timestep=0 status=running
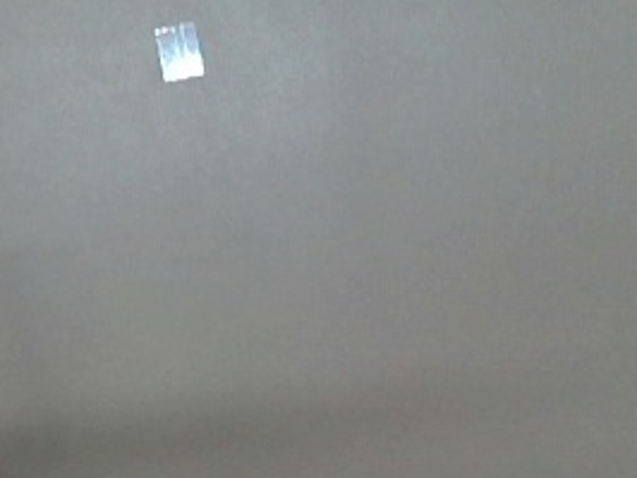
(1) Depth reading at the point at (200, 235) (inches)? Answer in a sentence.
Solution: Measured from the camera, the point at (200, 235) is 22.8 in away.
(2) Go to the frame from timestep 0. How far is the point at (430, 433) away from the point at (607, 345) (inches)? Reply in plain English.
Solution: Straight-line distance, the point at (430, 433) to the point at (607, 345): 4.8 in.
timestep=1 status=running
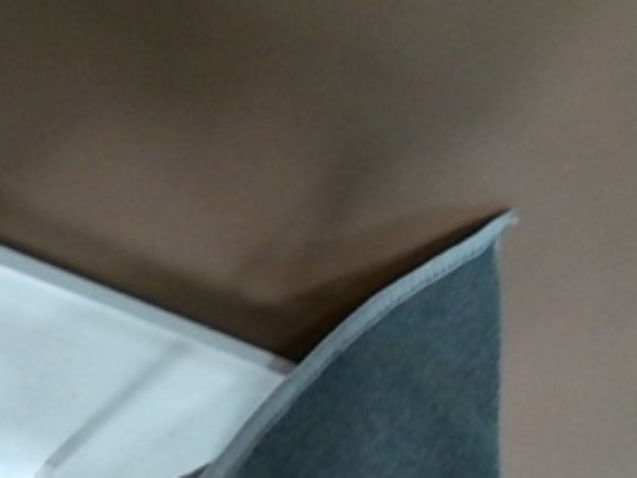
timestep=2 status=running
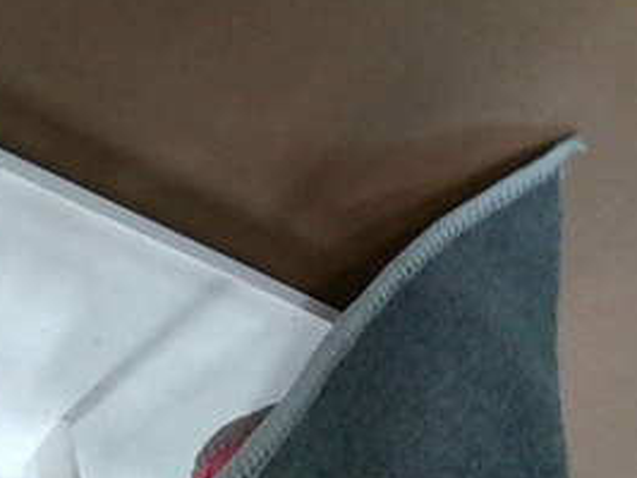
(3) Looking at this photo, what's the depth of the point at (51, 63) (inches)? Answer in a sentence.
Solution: From the viewpoint of this photo, the point at (51, 63) is 7.6 in away.
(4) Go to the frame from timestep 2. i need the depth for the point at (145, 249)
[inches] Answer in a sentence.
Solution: Seen from the camera, the point at (145, 249) lies at a depth of 8.8 in.
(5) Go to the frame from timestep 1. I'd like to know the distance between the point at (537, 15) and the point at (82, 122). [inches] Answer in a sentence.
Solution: The point at (537, 15) and the point at (82, 122) sit about 4.4 in from each other.
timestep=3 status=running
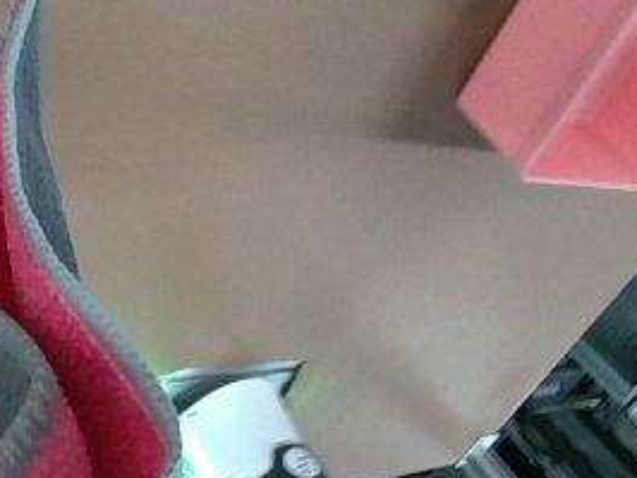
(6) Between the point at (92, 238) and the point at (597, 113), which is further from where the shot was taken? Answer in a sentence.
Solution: Of the point at (597, 113) and the point at (92, 238), the one with the larger depth is the point at (597, 113).
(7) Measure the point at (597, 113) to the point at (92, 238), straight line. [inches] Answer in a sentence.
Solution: The distance separating the point at (597, 113) and the point at (92, 238) is roughly 23.3 in.
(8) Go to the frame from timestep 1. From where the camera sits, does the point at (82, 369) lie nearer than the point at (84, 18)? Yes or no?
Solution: no
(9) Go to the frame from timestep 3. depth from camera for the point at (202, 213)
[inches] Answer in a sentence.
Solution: The camera sees the point at (202, 213) at a depth of 31.1 in.
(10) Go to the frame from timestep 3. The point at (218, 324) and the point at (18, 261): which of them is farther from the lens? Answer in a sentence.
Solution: Of the point at (218, 324) and the point at (18, 261), the more distant from the viewpoint is the point at (218, 324).
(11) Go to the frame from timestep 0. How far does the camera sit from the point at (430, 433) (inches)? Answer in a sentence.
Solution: The point at (430, 433) is at a depth of 23.6 in.
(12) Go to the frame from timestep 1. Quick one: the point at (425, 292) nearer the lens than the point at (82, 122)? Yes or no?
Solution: no
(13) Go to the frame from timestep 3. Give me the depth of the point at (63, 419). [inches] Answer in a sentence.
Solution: The range from the camera to the point at (63, 419) is 5.9 in.
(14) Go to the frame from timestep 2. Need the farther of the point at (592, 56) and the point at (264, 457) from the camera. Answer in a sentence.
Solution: Of the two, the point at (592, 56) and the point at (264, 457), the farther is the point at (592, 56).
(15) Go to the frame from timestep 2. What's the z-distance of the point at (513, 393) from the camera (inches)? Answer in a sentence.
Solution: Looking through the camera, the point at (513, 393) is about 9.4 in away.
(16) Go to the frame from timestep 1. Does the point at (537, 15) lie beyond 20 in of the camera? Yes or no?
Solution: no
